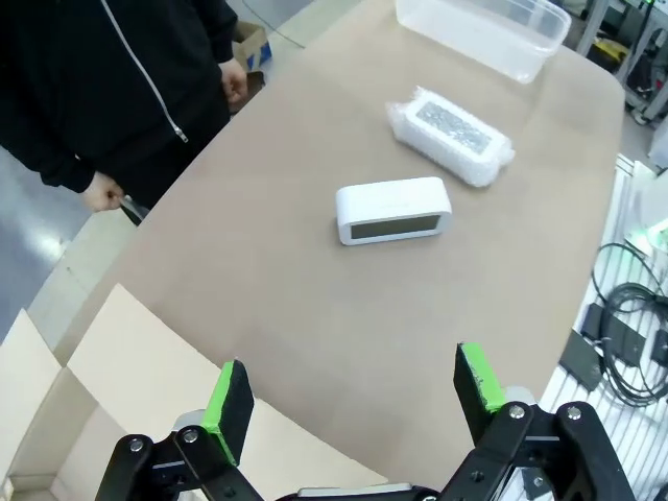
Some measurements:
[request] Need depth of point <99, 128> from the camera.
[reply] 51.6 centimeters
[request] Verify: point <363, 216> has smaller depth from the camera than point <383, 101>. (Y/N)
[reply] Y
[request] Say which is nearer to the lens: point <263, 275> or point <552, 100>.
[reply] point <263, 275>
